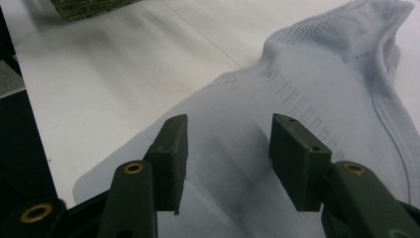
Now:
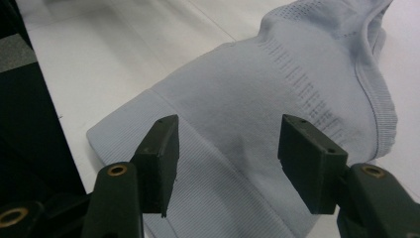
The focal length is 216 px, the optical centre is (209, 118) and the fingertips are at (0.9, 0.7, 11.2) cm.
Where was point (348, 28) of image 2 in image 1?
[359, 49]
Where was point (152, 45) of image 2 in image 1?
[148, 72]
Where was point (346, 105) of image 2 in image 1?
[366, 149]
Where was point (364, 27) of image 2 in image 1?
[378, 50]
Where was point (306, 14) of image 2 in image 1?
[312, 36]
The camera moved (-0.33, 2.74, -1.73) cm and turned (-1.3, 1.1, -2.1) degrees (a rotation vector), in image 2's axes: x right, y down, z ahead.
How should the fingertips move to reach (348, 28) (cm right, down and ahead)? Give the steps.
Same point in image 1: (359, 49)
Lens distortion: small
Corrected for the turn = (359, 49) rotated by (1.3, -1.1, 2.1) degrees = (356, 50)
Disparity in y = 50 − 28 = 22 px
Pixels from centre = 50 − 118 = -68 px
Depth = (focal length × move down − pixels from centre × move ahead) / disparity = (216 × 2.74 − (-68) × (-1.73)) / 22 = (591.84 − 117.64) / 22 = 474.2 / 22 = 21.6 cm
Right of the camera ≈ 14.1 cm
Down from the camera ≈ -9.1 cm
Offset = (right, down, depth) − fingertips = (14.1, -9.1, 21.6) − (0.9, 0.7, 11.2) = (13.2, -9.8, 10.4) cm
Would the fingertips close on that exact spot? no
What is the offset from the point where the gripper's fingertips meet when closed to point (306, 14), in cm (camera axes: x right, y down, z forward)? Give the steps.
Same point in image 1: (312, 36)
Lens distortion: small
Corrected for the turn = (312, 36) rotated by (1.3, -1.1, 2.1) degrees = (311, 35)
Disparity in y = 35 − 14 = 21 px
Pixels from centre = 35 − 118 = -83 px
Depth = (focal length × move down − pixels from centre × move ahead) / disparity = (216 × 2.74 − (-83) × (-1.73)) / 21 = (591.84 − 143.59) / 21 = 448.25 / 21 = 21.3 cm
Right of the camera ≈ 9.7 cm
Down from the camera ≈ -10.4 cm
Offset = (right, down, depth) − fingertips = (9.7, -10.4, 21.3) − (0.9, 0.7, 11.2) = (8.8, -11.1, 10.1) cm
Would the fingertips close on that exact spot? no
